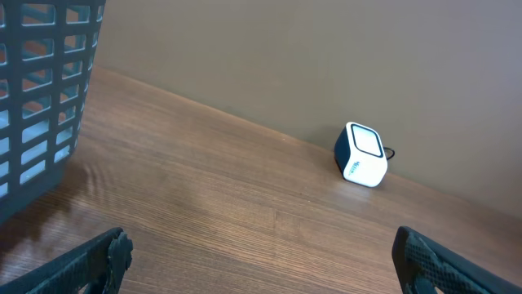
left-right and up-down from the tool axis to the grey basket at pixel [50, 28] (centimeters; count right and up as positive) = (-15, 7)
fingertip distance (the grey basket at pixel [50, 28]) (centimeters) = 21
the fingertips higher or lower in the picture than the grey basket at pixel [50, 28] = lower
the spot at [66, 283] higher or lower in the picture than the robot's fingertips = lower
